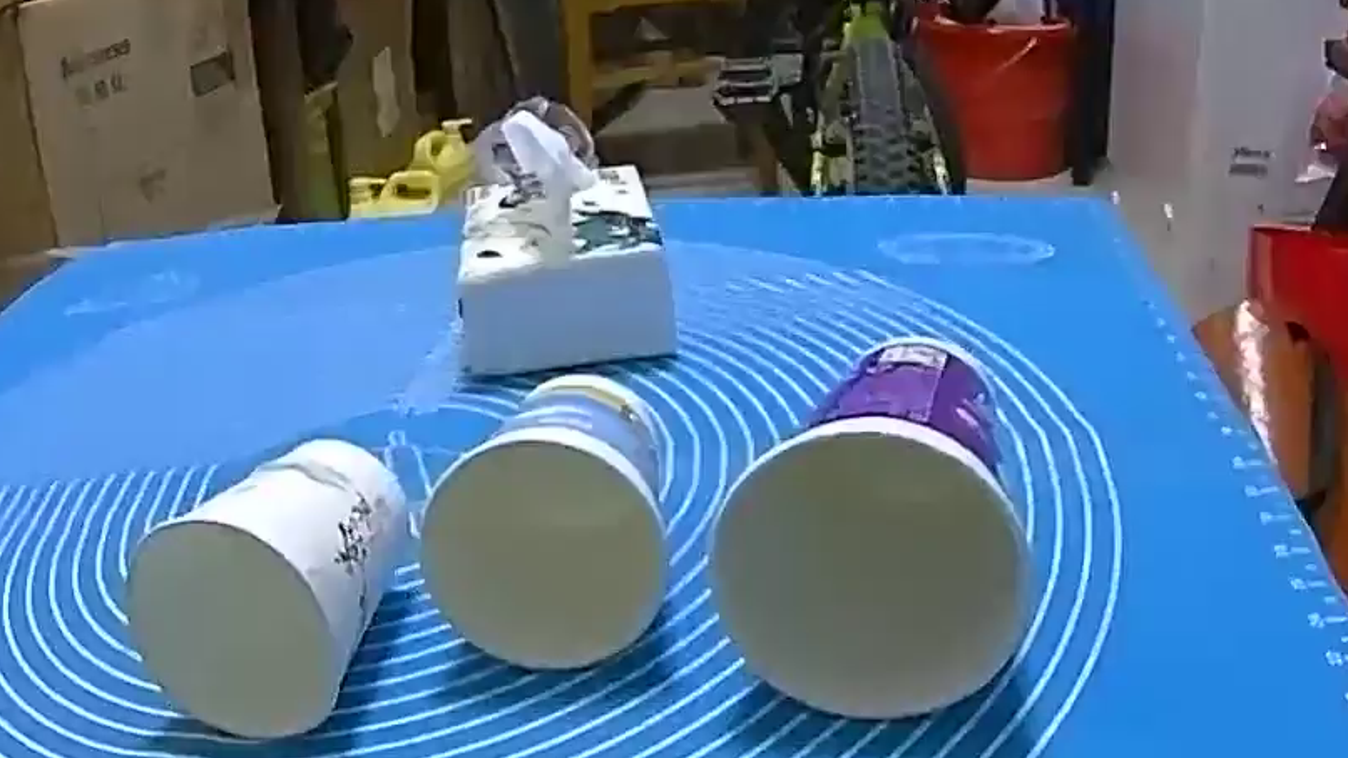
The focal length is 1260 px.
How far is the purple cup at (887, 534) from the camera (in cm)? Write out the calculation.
Physical size ~ 7.8 cm
Opposite edges: (709, 580), (1014, 502)
Apparent size = sqrt((1014 - 709)**2 + (580 - 502)**2) = 315 px
Distance from the camera = focal length * physical size / apparent size = 1260 * 7.8 / 315 = 31.2 cm
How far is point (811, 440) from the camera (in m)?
0.296
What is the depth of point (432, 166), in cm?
175.7
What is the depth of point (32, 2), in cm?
89.4
